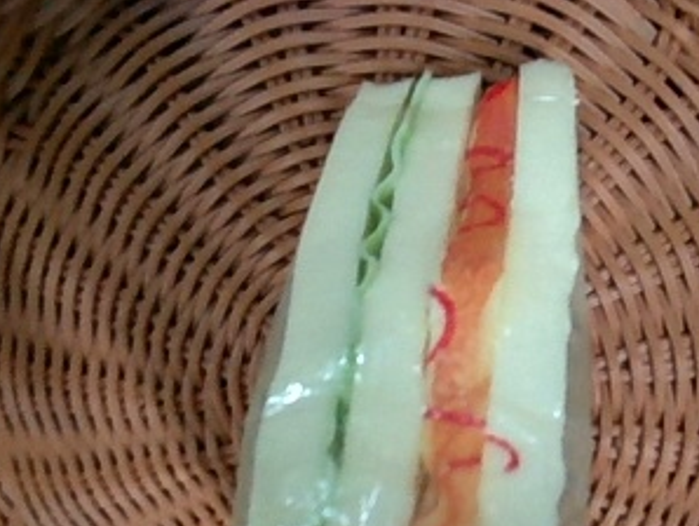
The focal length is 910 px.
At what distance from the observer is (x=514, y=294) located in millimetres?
157

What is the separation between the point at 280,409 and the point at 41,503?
0.124 metres

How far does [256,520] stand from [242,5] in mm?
124

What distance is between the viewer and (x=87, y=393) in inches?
9.43

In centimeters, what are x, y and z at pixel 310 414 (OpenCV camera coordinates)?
(-0.6, 2.5, 14.9)

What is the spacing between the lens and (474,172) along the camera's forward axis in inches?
6.96

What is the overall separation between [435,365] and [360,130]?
64 mm

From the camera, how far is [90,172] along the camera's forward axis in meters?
0.231

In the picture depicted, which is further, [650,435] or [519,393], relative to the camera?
[650,435]

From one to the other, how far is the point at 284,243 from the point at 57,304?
6.0 centimetres

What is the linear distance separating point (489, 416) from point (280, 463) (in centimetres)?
3.4

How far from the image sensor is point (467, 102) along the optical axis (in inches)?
7.64

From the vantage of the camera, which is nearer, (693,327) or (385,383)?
(385,383)

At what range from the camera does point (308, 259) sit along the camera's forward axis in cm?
17.4

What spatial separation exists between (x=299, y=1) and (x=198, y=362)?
91 millimetres

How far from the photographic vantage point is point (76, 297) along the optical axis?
235 millimetres

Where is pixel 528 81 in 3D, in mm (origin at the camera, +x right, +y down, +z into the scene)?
(38, -37, 193)

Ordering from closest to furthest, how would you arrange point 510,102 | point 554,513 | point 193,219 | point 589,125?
point 554,513 → point 510,102 → point 589,125 → point 193,219

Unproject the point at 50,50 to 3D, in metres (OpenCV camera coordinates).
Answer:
(-0.067, -0.047, 0.220)

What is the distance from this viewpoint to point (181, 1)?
0.217 meters

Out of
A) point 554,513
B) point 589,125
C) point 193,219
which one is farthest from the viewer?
point 193,219

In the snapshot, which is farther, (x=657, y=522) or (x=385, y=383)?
(x=657, y=522)

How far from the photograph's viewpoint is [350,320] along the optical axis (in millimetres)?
160
